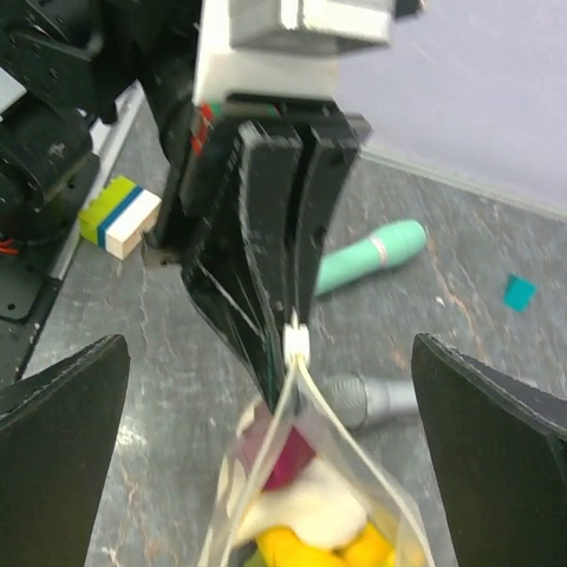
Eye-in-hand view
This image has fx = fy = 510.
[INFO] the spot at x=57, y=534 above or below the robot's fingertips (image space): Below
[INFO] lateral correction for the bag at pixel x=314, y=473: Right
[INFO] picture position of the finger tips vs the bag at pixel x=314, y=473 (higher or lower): Higher
